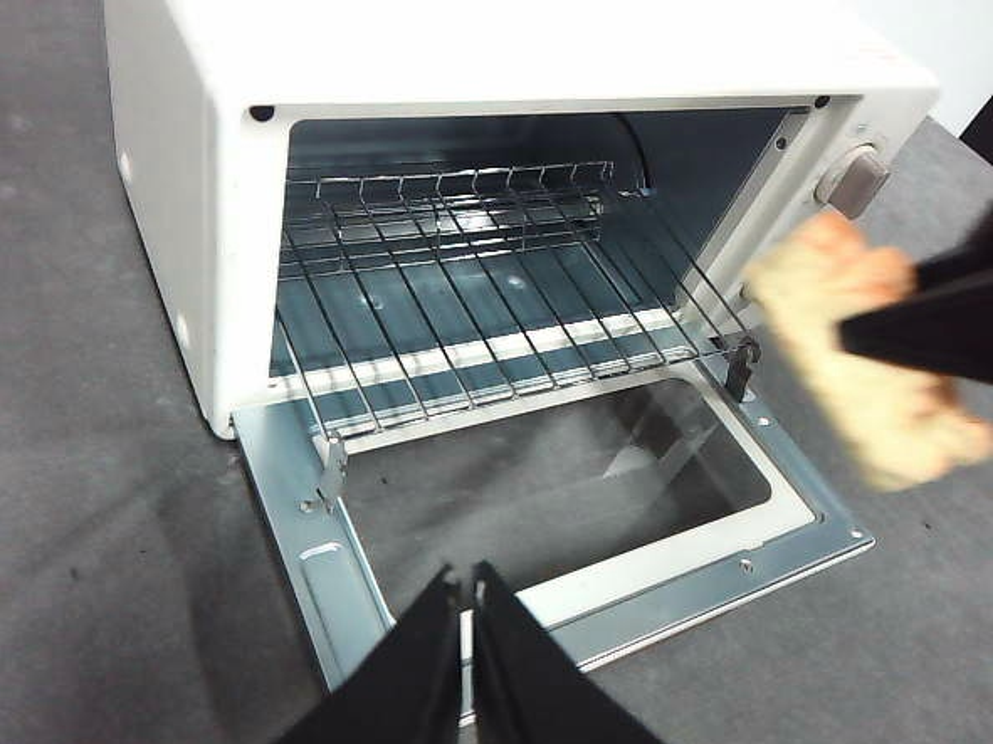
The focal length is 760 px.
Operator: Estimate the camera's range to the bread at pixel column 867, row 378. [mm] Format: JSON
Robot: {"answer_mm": 230}
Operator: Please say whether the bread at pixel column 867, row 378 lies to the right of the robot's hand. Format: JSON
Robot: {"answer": true}
